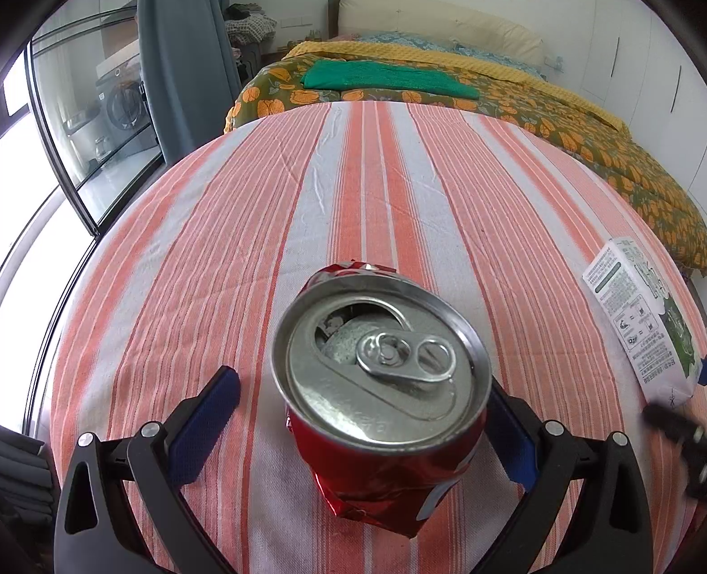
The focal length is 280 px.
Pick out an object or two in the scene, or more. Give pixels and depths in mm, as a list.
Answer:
- dented red can (381, 395): 60 mm
- striped tablecloth (355, 184): 198 mm

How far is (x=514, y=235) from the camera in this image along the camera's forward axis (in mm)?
170

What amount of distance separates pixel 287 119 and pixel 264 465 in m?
0.356

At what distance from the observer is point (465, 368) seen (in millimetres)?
65

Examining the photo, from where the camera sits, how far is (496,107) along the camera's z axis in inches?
14.94

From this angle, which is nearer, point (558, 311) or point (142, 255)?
point (558, 311)

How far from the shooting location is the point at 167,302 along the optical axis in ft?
0.434

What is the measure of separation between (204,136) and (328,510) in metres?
1.772

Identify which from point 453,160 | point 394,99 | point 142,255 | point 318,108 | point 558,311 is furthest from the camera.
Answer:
point 394,99

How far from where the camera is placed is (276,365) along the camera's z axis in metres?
0.064

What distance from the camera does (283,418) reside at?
0.099 metres

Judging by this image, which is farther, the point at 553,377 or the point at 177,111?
the point at 177,111

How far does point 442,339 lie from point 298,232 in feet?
0.399

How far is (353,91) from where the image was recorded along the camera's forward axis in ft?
1.278

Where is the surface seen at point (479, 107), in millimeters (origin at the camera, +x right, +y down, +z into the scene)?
(223, -322, 377)

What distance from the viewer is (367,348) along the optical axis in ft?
0.222

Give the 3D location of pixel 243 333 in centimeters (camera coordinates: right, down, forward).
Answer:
(-5.2, 2.2, 12.2)

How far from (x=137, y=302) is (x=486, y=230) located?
0.232m
